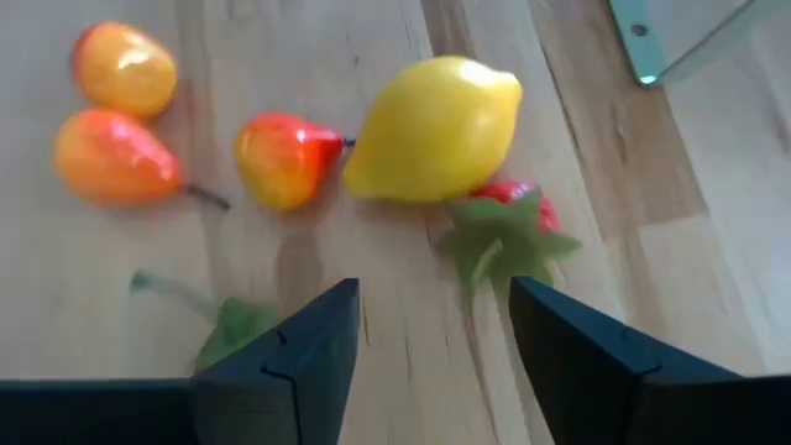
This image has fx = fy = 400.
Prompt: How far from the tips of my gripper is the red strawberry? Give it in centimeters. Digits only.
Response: 4

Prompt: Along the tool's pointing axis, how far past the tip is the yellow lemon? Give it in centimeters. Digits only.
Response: 2

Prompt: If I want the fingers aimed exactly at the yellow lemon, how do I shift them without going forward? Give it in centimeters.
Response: left by 0, then up by 4

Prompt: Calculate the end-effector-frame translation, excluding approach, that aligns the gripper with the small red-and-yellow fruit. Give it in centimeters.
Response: left by 5, then up by 3

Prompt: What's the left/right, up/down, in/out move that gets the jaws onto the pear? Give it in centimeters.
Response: left by 10, then up by 3, then forward by 3

